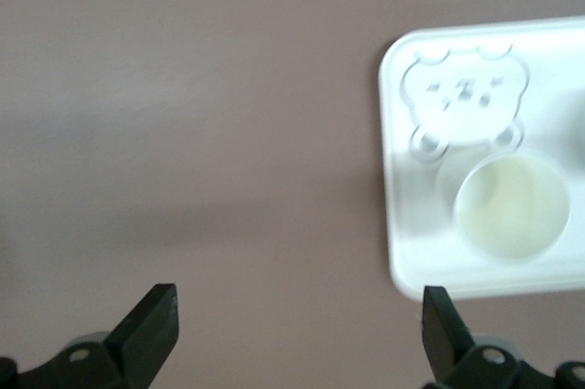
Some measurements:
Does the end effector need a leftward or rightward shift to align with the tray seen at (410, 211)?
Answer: right
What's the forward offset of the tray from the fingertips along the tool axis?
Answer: 18.6 centimetres
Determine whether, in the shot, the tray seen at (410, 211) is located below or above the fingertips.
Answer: above
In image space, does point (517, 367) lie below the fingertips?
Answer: yes
